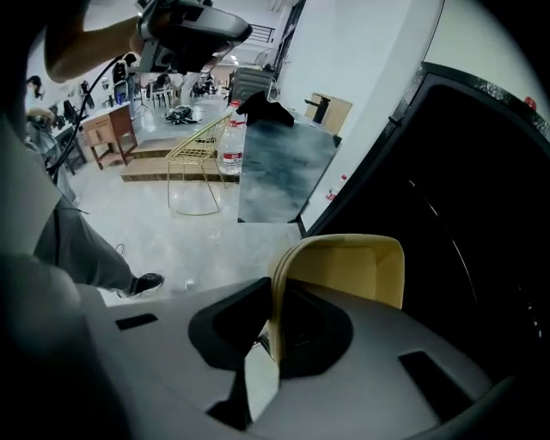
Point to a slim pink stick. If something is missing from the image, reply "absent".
absent
What distance is the container at column 349, row 267 from the camera at, in centimetres? Answer in a sentence. If something is missing from the image, reply "absent".
Relative to the camera, the container at column 349, row 267 sits at a depth of 14.5 centimetres.
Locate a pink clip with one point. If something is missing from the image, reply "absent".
absent
